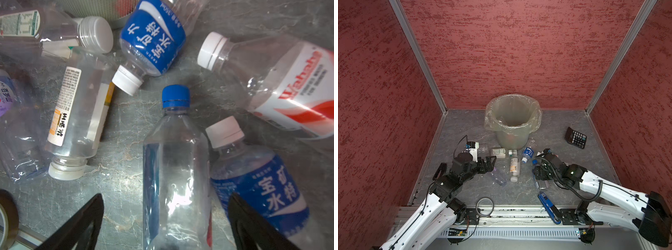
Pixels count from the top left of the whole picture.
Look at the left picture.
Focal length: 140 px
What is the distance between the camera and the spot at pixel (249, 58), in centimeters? 12.3
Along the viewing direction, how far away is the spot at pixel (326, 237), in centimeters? 14.8
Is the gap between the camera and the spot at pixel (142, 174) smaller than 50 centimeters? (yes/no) Yes
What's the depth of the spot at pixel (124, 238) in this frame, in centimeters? 19.5
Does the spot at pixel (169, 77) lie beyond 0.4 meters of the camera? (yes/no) No
